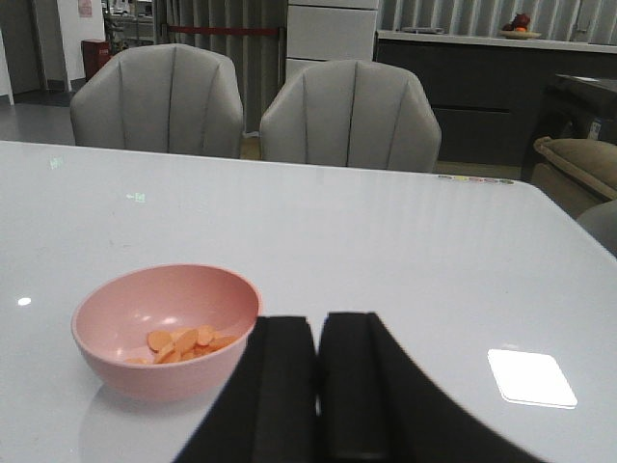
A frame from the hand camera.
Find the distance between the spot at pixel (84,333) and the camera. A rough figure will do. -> 1 foot
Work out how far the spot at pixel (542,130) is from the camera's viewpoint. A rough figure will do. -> 6 feet
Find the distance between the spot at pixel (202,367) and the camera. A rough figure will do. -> 1 foot
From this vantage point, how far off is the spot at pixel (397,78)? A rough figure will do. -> 4 feet
